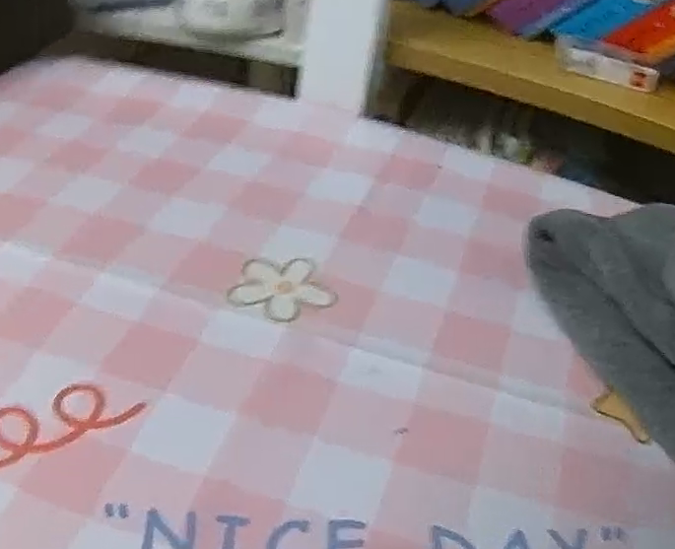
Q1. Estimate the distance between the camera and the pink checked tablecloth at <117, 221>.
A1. 30 centimetres

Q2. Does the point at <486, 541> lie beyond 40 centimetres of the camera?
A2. no

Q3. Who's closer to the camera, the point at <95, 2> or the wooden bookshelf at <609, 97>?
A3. the wooden bookshelf at <609, 97>

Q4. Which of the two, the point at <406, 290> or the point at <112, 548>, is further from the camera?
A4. the point at <406, 290>

